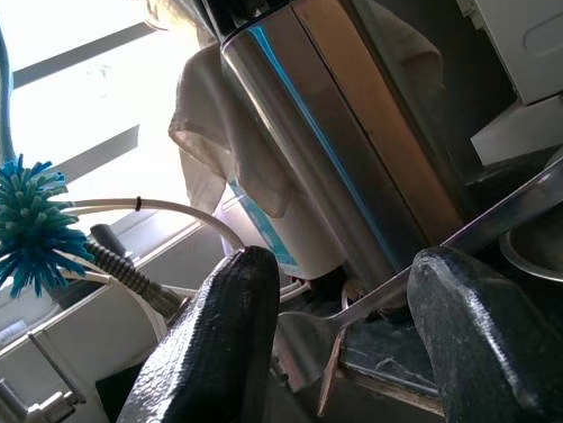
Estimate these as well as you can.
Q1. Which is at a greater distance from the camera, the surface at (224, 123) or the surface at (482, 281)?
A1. The surface at (224, 123)

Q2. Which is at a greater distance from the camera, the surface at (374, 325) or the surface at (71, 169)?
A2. The surface at (71, 169)

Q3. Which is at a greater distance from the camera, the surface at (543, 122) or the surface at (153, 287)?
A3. The surface at (543, 122)

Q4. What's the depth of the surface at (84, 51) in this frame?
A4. ~513 millimeters

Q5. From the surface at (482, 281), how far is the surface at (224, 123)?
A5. ~356 millimeters

